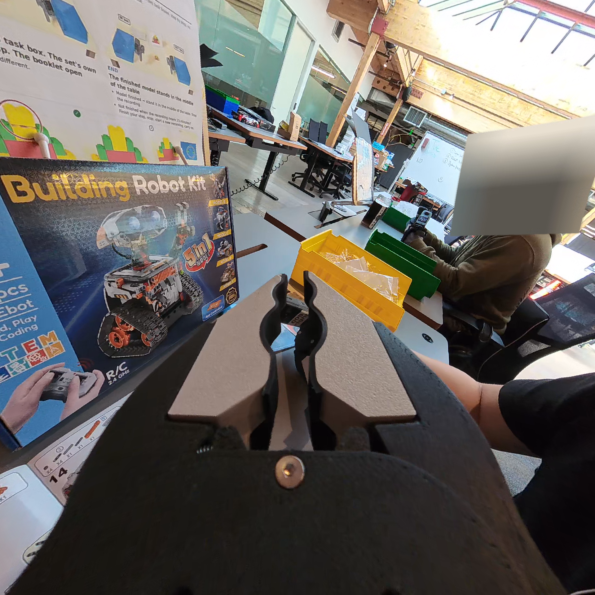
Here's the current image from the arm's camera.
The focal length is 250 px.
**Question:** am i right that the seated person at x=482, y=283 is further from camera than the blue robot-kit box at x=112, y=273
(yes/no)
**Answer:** Yes.

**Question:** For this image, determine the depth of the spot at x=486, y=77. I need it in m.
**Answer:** 4.347 m.

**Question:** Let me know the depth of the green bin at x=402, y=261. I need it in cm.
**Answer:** 86.5 cm.

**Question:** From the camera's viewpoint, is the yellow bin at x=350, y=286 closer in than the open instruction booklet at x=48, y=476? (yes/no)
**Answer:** No.

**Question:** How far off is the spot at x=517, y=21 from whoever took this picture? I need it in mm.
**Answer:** 4433 mm.

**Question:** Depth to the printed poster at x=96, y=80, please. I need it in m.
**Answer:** 0.267 m.

